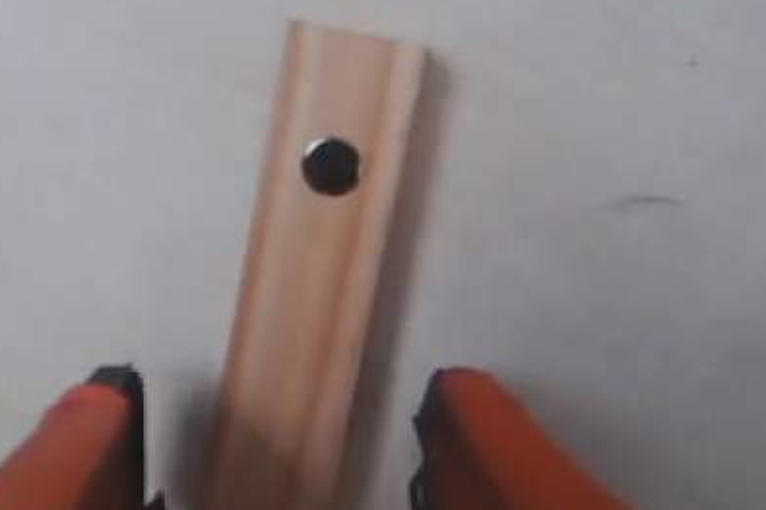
Prompt: Point to a pale wooden stick, then give the depth in cm. It may not be in the frame, in which case answer "none".
Response: x=324, y=241, 12.1 cm

